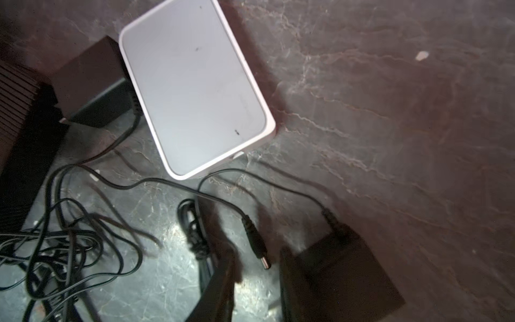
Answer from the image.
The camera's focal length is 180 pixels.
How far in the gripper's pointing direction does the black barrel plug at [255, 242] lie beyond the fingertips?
Approximately 1.9 centimetres
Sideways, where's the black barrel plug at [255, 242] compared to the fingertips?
Right: 0.2 centimetres
